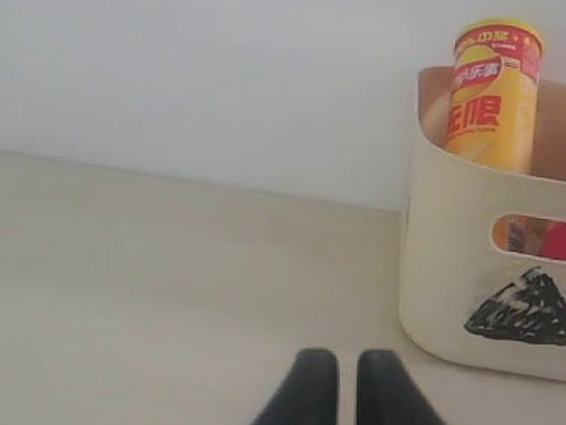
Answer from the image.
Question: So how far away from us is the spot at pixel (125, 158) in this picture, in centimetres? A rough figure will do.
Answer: about 69 centimetres

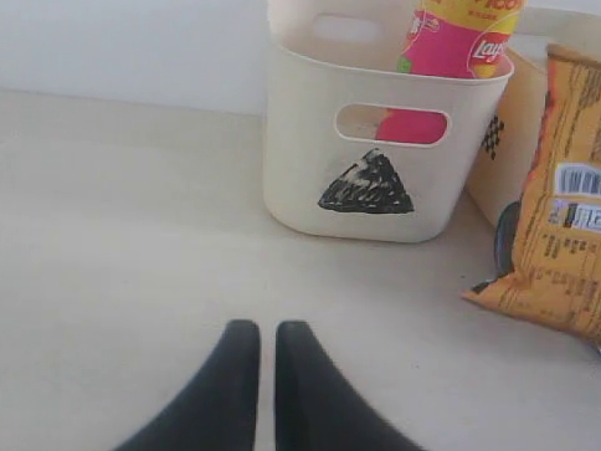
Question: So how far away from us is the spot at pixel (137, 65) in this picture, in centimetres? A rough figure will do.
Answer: about 61 centimetres

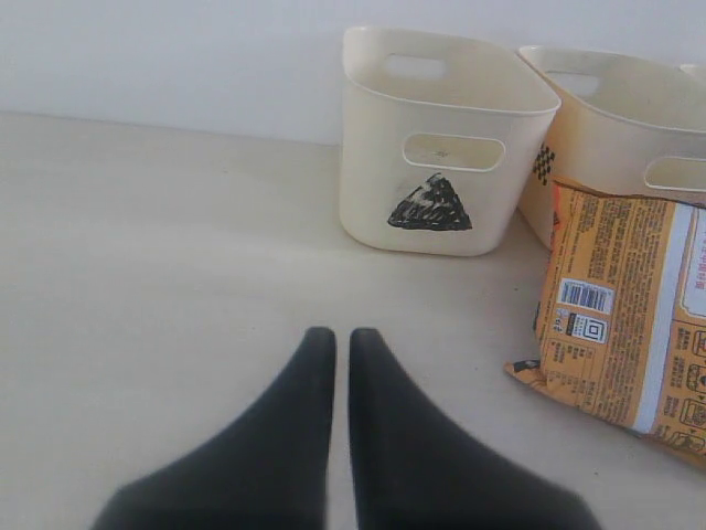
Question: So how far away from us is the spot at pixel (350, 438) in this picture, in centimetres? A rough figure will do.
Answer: about 10 centimetres

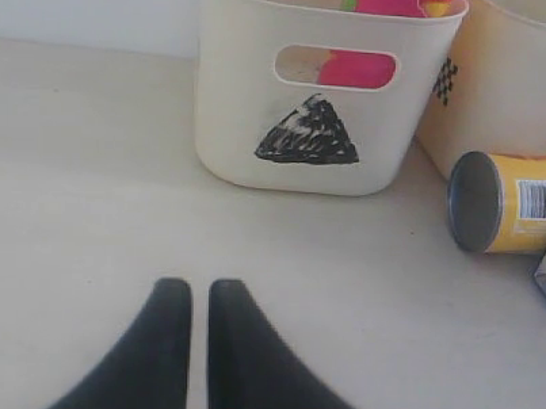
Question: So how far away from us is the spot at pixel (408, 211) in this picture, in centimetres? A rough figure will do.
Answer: about 48 centimetres

